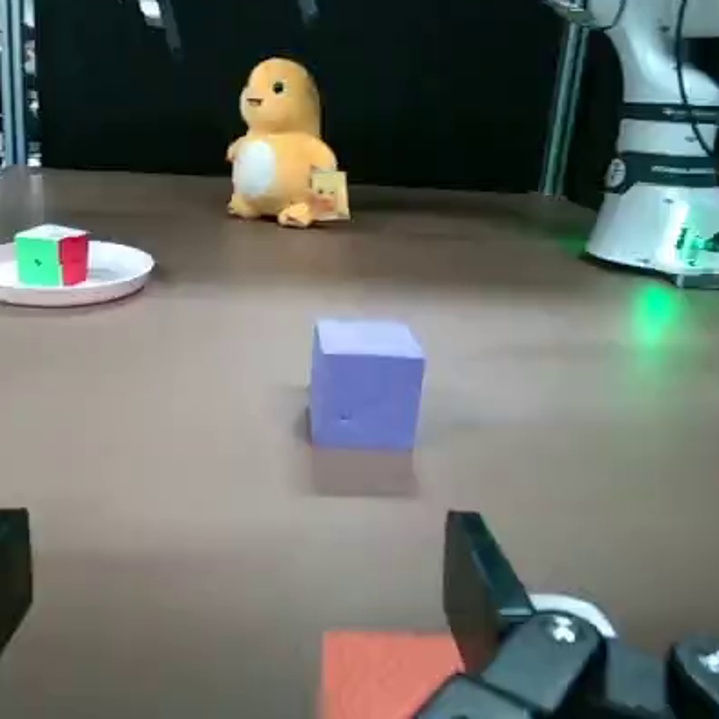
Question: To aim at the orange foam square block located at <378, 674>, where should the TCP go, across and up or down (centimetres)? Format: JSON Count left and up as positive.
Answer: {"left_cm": -3.4, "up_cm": -5.1}

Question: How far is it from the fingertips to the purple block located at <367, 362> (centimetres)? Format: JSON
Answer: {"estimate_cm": 25.5}

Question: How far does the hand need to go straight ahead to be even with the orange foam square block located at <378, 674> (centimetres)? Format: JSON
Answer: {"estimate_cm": 2.0}

